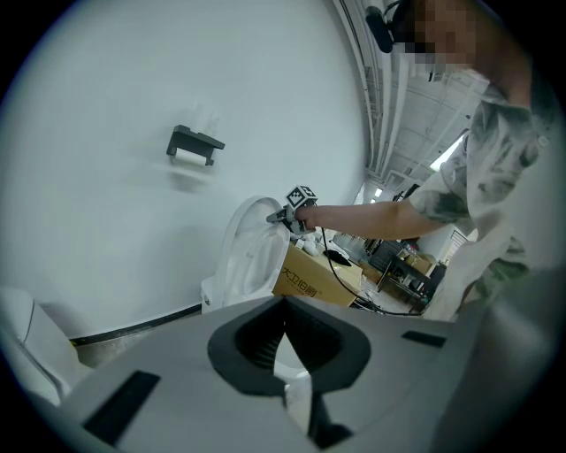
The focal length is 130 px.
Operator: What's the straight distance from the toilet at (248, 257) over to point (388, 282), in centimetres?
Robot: I get 352.4 centimetres.
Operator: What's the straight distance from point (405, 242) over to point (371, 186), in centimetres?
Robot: I get 248.8 centimetres.
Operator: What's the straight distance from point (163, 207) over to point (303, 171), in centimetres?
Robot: I get 97.5 centimetres.
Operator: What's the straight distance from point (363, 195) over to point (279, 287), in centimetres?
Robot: I get 529.5 centimetres.
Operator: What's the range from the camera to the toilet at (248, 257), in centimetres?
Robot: Approximately 62.2 centimetres.
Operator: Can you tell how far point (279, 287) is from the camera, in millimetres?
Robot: 1188 millimetres.
